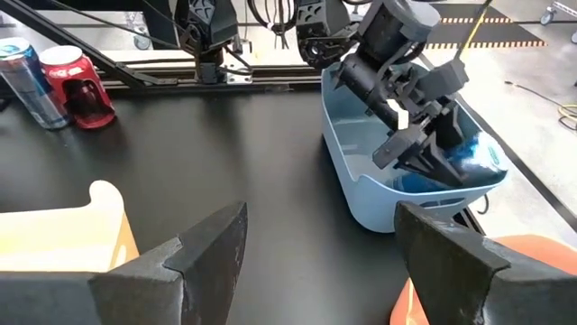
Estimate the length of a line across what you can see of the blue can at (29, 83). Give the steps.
True size ≈ 5.0 cm
Opposite edges: (14, 92), (44, 76)
Size in pixels = √((44 - 14)² + (92 - 76)²) = 34 px
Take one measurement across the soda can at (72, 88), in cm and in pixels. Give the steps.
True size ≈ 6.5 cm
Opposite edges: (58, 96), (98, 76)
Size in pixels = √((98 - 58)² + (96 - 76)²) = 45 px
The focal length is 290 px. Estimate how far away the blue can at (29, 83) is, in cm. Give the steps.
Distance from the camera = focal length · true size / size in pixels = 290 · 5.0 / 34 = 42.6 cm
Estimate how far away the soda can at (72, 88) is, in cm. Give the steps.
Distance from the camera = focal length · true size / size in pixels = 290 · 6.5 / 45 = 41.9 cm
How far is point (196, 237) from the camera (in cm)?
7.5
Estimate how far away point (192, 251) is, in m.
0.07
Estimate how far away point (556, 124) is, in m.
2.06
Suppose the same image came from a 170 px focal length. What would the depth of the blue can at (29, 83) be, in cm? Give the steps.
Distance from the camera = focal length · true size / size in pixels = 170 · 5.0 / 34 = 25.0 cm
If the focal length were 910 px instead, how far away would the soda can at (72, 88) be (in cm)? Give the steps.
Distance from the camera = focal length · true size / size in pixels = 910 · 6.5 / 45 = 131.4 cm
